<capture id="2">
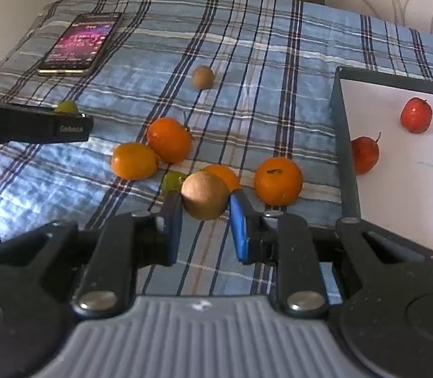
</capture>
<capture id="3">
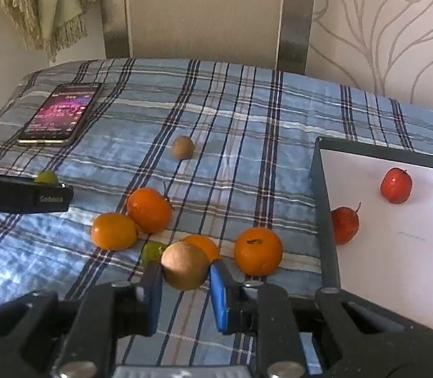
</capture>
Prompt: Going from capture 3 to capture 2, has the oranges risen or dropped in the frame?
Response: Risen.

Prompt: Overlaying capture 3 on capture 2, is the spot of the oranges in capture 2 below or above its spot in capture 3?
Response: Above.

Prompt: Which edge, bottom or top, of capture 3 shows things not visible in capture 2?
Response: Top.

